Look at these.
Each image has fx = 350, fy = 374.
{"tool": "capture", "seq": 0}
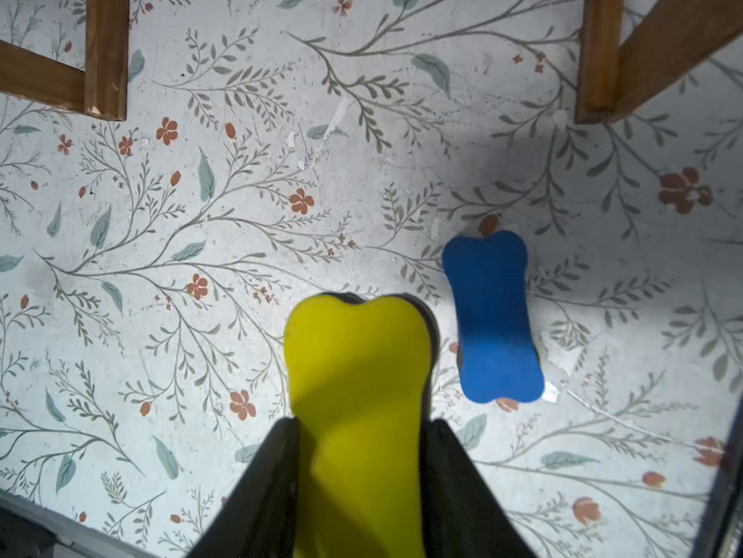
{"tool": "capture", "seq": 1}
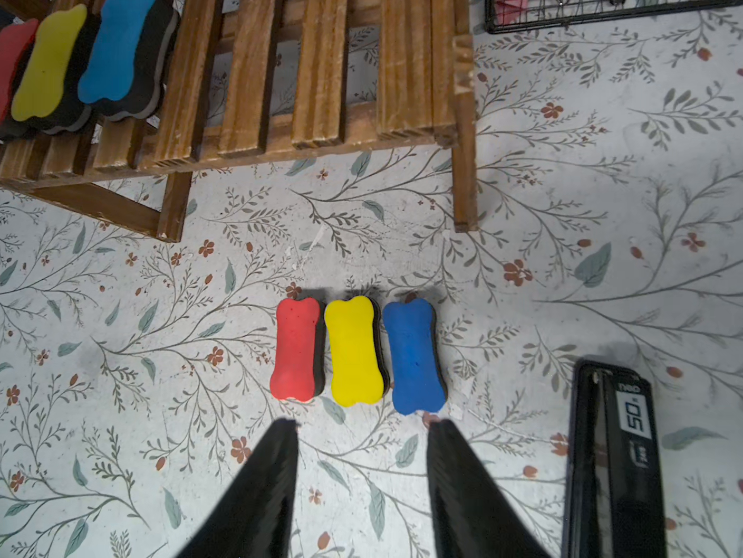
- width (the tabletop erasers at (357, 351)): 3.8 cm.
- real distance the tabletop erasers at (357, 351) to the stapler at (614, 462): 15.8 cm.
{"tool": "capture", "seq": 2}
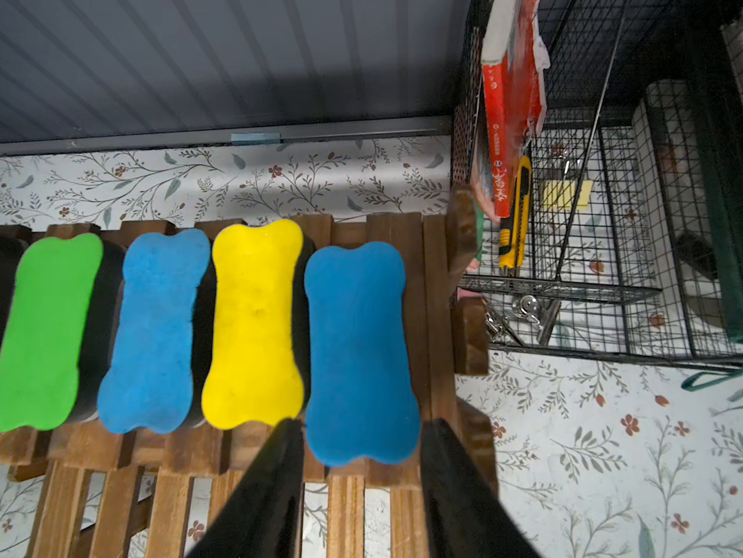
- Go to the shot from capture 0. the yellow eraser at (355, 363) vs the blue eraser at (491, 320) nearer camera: The yellow eraser.
